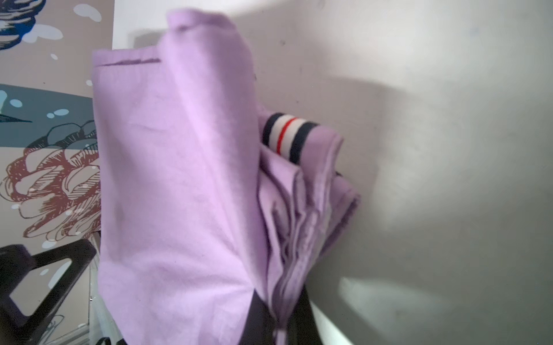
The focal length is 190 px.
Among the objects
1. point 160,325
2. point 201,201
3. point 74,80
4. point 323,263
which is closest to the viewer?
point 323,263

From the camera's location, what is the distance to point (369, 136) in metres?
0.06

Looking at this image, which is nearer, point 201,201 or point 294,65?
point 294,65

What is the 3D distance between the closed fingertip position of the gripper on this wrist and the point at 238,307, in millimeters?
26

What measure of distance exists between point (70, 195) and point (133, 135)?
34.5 centimetres

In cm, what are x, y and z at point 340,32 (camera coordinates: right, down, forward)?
(2.1, -4.2, 6.3)

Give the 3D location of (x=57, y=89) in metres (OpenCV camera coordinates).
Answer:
(-0.299, -0.104, 0.264)

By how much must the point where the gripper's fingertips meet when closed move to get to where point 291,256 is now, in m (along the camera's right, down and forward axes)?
(0.005, -0.021, -0.024)

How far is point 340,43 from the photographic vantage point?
6.3 cm

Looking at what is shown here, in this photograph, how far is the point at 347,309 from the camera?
2.98 inches

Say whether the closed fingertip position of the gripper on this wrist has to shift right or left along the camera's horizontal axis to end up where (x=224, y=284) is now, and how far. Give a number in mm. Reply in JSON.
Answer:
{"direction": "left", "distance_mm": 28}

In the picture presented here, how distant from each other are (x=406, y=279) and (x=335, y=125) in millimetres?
52

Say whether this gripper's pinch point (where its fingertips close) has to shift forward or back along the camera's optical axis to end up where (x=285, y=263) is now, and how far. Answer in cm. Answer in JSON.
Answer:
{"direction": "back", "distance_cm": 2.3}

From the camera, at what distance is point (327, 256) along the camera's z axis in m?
0.08

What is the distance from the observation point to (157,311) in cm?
13.3

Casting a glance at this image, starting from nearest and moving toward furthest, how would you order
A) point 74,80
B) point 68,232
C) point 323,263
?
1. point 323,263
2. point 74,80
3. point 68,232

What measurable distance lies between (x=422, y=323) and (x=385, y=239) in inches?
1.01

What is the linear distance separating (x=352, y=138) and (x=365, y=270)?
1.75 inches

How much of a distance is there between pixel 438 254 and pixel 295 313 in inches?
1.87

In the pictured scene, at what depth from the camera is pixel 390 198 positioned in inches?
2.42

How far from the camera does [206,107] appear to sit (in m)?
0.06

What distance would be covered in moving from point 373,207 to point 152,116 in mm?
114

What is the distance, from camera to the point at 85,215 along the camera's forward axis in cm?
35.8

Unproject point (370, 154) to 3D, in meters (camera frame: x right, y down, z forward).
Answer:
(0.030, -0.005, 0.062)

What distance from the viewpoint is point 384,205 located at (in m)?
0.06

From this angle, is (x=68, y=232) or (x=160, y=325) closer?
(x=160, y=325)

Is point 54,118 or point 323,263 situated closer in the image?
point 323,263
